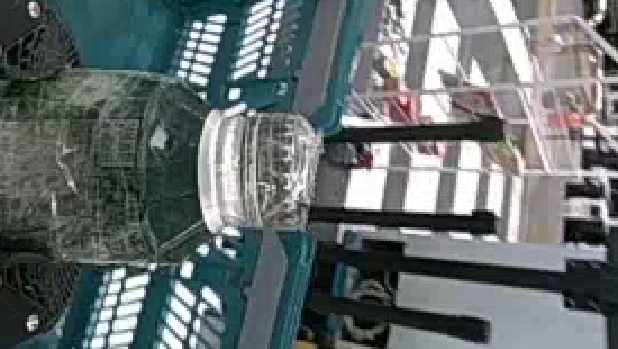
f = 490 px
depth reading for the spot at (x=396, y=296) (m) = 2.17
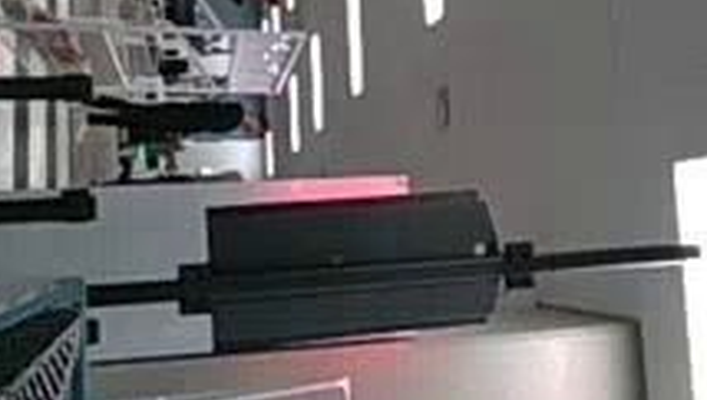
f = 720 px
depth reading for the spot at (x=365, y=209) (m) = 1.78
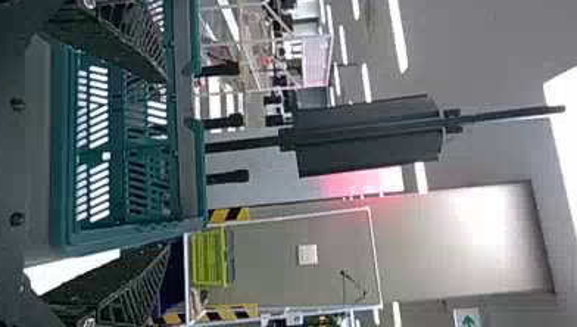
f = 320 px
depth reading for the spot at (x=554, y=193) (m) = 1.91
